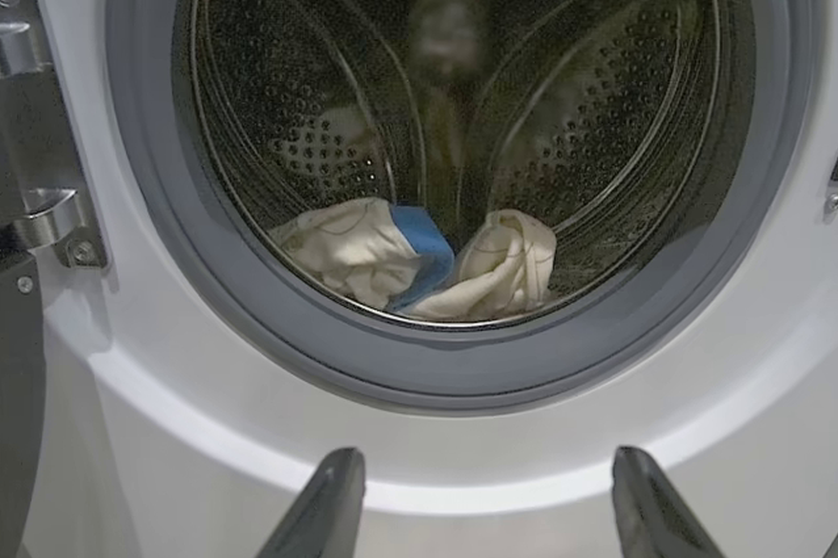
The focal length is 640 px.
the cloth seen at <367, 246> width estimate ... 8.3cm
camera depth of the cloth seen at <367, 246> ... 41.6cm
